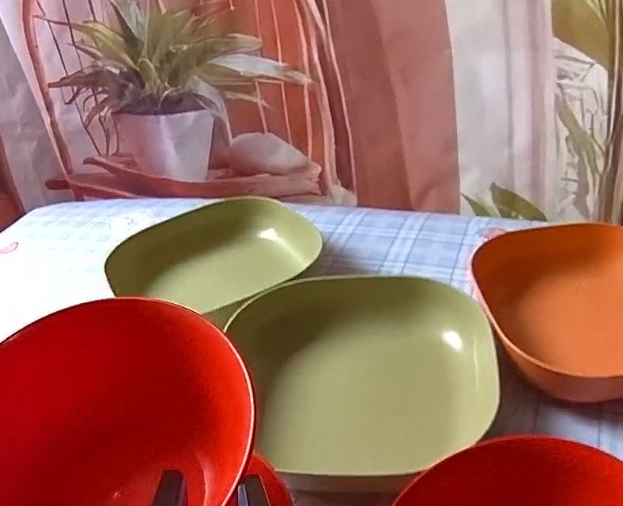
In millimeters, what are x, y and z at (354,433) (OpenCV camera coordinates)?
(23, 91, 295)

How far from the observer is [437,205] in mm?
609

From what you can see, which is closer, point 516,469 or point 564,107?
point 516,469

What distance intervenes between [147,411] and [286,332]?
0.164 m

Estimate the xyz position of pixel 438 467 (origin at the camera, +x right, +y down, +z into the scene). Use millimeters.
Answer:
(50, 78, 210)

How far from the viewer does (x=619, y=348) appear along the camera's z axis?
322 mm

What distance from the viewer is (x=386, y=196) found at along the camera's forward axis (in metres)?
0.629

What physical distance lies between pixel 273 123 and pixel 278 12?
12.4cm

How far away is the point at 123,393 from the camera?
195mm

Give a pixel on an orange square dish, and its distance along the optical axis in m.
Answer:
[597, 311], 0.353 m

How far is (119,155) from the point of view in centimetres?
73.4

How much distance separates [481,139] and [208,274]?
11.48 inches

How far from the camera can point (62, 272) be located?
48.9 cm

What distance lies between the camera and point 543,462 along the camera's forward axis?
0.212 metres

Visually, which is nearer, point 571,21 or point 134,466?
point 134,466

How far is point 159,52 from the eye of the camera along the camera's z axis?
62.5cm

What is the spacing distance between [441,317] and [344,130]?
0.311 metres

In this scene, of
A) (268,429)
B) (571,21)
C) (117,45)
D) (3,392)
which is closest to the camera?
(3,392)
